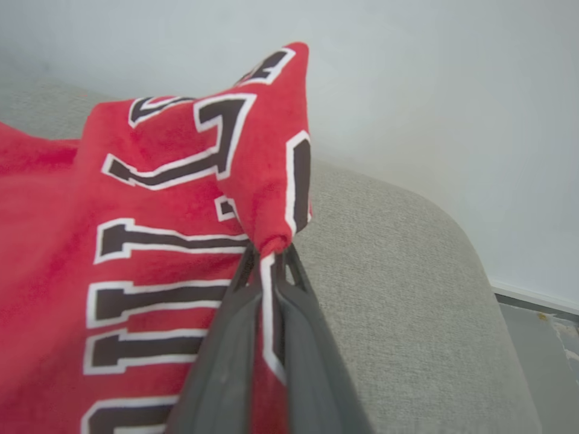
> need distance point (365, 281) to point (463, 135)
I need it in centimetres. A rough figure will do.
27 cm
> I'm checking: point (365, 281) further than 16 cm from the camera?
Yes
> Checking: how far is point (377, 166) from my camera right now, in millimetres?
411 mm
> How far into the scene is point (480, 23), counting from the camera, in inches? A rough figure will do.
11 in
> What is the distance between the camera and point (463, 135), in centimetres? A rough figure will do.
37 cm
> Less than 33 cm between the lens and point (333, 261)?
Yes
